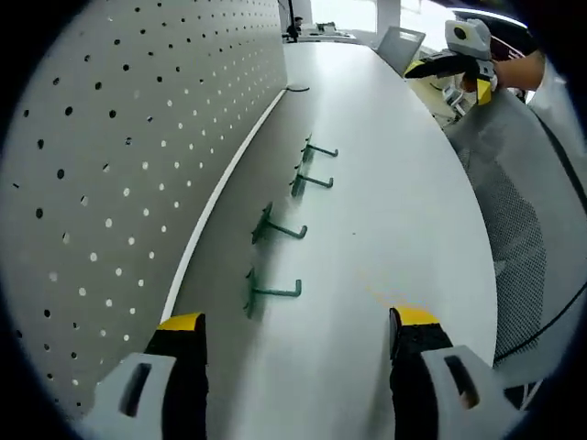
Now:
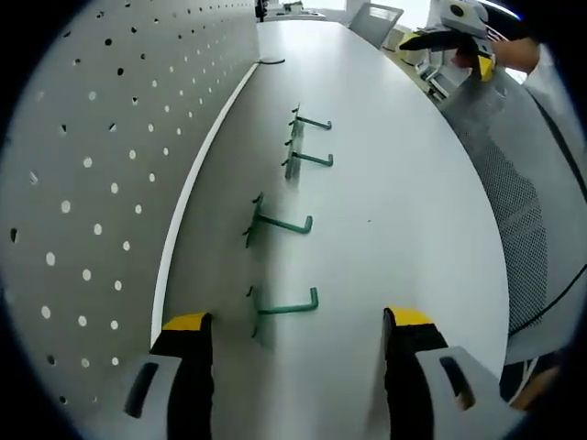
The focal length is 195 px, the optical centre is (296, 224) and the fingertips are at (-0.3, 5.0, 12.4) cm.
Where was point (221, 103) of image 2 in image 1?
[247, 128]
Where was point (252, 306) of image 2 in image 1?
[249, 285]
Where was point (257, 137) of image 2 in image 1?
[274, 160]
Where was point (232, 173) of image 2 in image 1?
[250, 188]
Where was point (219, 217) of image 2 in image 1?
[235, 219]
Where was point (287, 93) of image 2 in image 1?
[306, 122]
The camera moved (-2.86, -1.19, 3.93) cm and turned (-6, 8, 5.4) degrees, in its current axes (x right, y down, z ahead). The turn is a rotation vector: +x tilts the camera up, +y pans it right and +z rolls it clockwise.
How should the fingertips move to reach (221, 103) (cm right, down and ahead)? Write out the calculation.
Same point in image 1: (247, 128)
Lens distortion: too large to triangulate
Depth: about 19.9 cm
Right of the camera: about -9.5 cm
Down from the camera: about -15.4 cm
Offset = (right, down, depth) - fingertips = (-9.5, -15.4, 19.9) - (-0.3, 5.0, 12.4) = (-9.2, -20.4, 7.5) cm
Would the fingertips close on that exact spot? no
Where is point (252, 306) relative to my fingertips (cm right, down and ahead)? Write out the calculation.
Same point in image 1: (249, 285)
Lens distortion: small
With the camera's turn undone = (249, 285) rotated by (6, -8, -5.4) degrees = (226, 271)
Disparity in y = 271 - 306 = -35 px
Pixels from centre = 271 - 224 = 47 px
Depth = (focal length * move down - pixels from centre * move ahead) / disparity = (195 * (-1.19) - 47 * 3.93) / (-35) = (-232.05 - 184.71) / (-35) = -416.76 / (-35) = 11.9 cm
Right of the camera: about -2.9 cm
Down from the camera: about 5.5 cm
Offset = (right, down, depth) - fingertips = (-2.9, 5.5, 11.9) - (-0.3, 5.0, 12.4) = (-2.6, 0.5, -0.5) cm
Would the fingertips close on that exact spot? maybe
